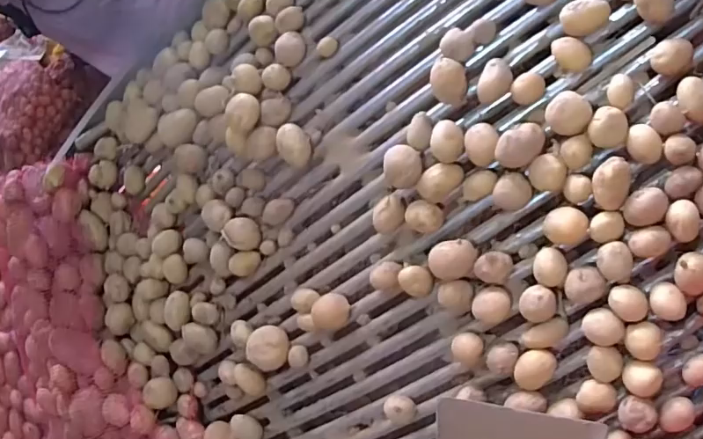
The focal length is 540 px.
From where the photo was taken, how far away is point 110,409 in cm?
69.5

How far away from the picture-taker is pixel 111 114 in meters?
0.784

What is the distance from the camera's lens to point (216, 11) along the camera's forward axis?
699 mm

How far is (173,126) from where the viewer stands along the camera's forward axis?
0.692 meters

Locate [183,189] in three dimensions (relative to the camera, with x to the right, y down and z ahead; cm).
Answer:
(-23.1, -3.4, 71.4)

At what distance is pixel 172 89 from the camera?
72.5 centimetres

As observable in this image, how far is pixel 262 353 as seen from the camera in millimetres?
650

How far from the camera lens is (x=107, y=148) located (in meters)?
0.792

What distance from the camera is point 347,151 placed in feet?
2.079

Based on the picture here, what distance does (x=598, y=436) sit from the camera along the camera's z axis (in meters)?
0.438
